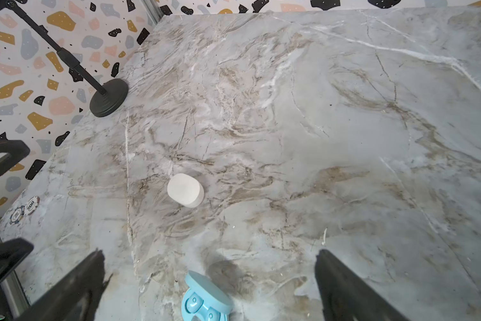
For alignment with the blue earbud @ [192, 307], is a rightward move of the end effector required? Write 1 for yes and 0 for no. 0
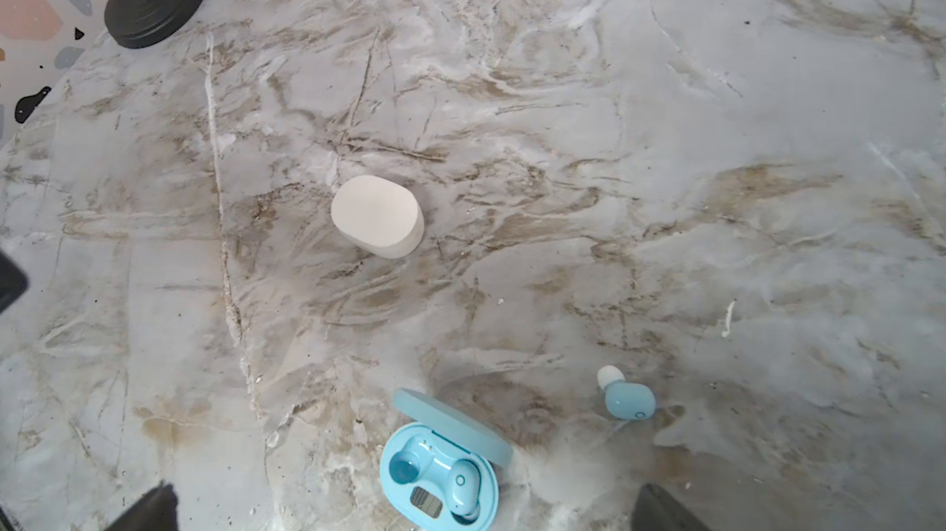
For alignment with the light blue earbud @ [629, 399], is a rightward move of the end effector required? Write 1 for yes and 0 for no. 1
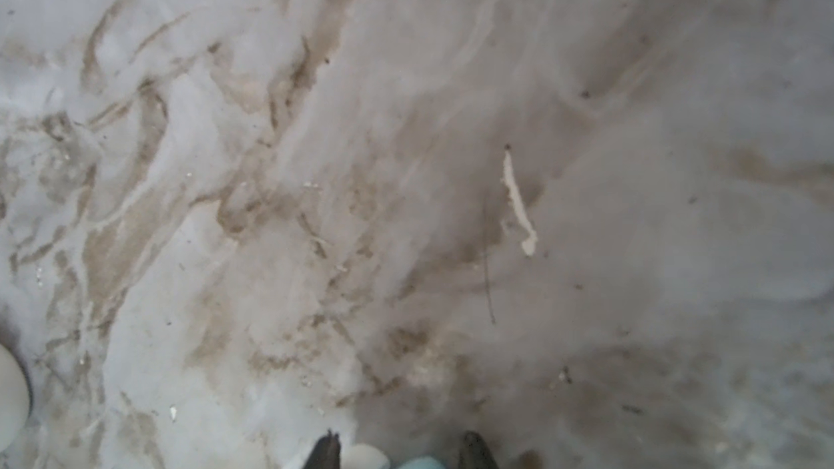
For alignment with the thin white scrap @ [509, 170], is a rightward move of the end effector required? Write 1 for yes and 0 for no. 1
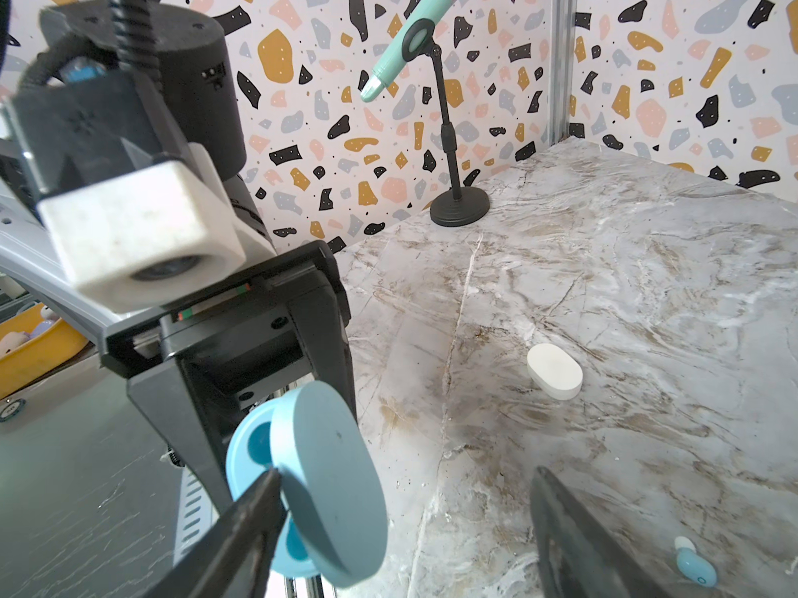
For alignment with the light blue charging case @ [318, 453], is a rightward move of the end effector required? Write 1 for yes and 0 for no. 0
